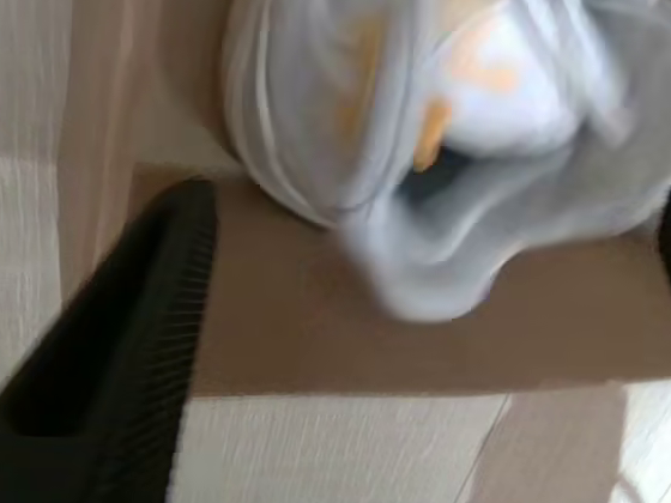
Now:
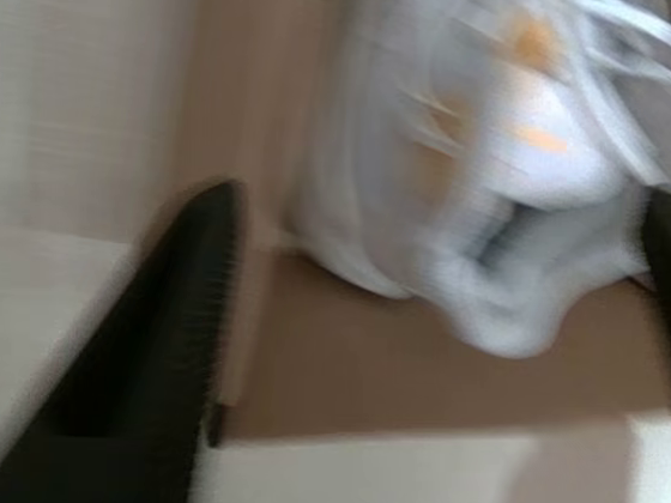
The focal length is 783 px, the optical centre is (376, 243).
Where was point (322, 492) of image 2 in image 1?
[277, 445]
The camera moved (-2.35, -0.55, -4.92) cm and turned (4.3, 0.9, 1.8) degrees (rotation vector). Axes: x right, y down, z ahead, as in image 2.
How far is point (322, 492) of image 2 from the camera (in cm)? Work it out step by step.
Match in image 1: (277, 445)
Lens distortion: small
Corrected for the turn = (277, 445) rotated by (-4.3, -0.9, -1.8) degrees = (270, 513)
Shift in x = 270 - 322 = -52 px
Pixels from centre = 270 - 376 = -106 px
Depth = (focal length * move right - pixels from centre * move ahead) / shift = (783 * (-2.35) - (-106) * (-4.92)) / (-52) = (-1840.05 - 521.52) / (-52) = -2361.57 / (-52) = 45.4 cm
